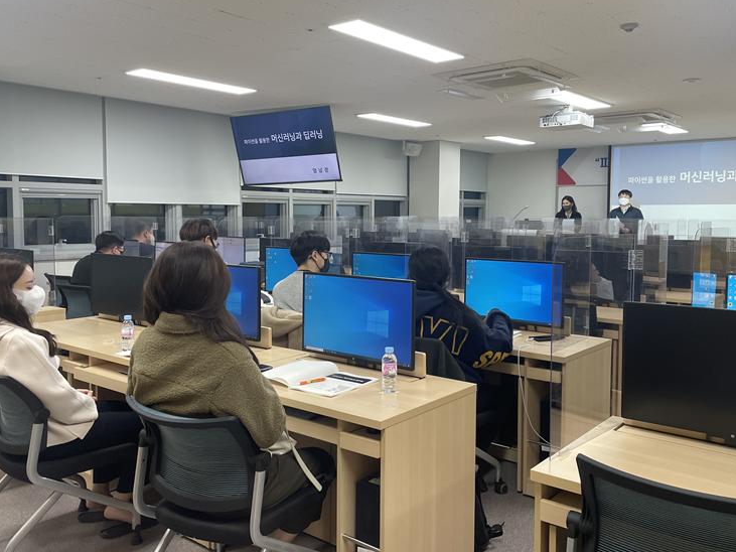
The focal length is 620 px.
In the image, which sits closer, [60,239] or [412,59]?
[412,59]

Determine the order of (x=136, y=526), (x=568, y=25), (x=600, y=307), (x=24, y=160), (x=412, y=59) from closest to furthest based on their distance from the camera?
(x=136, y=526)
(x=600, y=307)
(x=568, y=25)
(x=412, y=59)
(x=24, y=160)

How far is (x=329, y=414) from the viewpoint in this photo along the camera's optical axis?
83.1 inches

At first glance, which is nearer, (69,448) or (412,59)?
(69,448)

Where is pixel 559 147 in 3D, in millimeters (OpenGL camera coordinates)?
(3618, 2427, -11527)

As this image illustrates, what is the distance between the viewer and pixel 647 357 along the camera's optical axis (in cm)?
182

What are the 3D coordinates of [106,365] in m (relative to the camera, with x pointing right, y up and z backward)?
(-1.26, -0.43, -3.06)

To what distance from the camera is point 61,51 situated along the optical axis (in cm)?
476

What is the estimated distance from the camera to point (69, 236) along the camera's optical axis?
644cm

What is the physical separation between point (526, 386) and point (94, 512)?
215cm

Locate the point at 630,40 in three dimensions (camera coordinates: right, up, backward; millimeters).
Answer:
(1860, 1664, -4271)

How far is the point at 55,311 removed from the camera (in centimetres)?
413

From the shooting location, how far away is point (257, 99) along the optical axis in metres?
6.69

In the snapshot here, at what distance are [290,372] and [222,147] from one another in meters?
6.04

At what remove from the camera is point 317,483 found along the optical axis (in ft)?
6.85

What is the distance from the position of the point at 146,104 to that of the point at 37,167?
4.72 ft

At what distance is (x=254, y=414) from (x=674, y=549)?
1.12 metres

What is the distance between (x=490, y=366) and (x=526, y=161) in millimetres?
9767

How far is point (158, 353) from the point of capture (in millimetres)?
1894

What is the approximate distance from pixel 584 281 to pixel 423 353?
103cm

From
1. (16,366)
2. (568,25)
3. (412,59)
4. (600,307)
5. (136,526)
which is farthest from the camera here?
(412,59)

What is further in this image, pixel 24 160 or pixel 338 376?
pixel 24 160

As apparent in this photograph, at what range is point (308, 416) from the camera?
2267 mm
